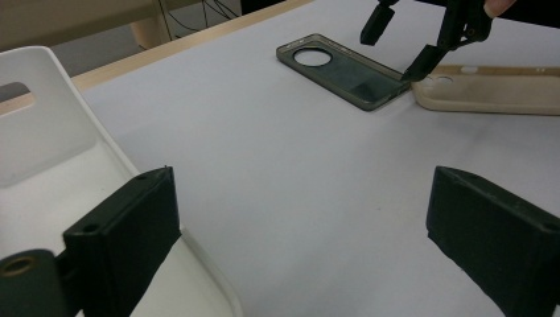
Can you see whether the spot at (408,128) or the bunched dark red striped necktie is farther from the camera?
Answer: No bunched dark red striped necktie in this image
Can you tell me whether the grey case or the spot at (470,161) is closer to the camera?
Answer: The spot at (470,161)
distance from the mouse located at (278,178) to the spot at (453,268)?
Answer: Not in frame
